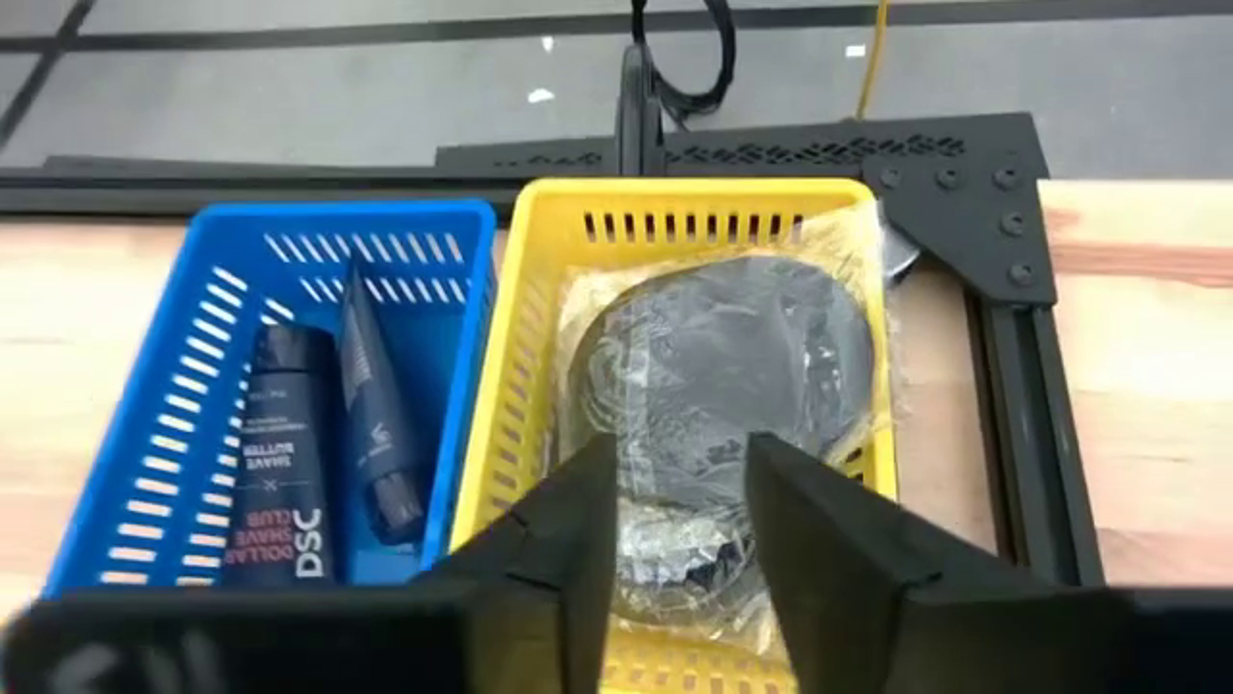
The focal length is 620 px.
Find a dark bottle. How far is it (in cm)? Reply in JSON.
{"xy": [280, 490], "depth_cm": 21.9}
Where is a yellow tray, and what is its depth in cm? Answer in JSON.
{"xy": [673, 193], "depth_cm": 20.5}
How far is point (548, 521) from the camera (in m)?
0.07
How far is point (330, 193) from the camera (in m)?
0.28
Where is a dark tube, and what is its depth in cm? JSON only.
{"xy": [376, 434], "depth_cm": 20.9}
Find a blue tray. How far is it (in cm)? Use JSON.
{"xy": [133, 403], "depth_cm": 19.5}
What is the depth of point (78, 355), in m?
0.28
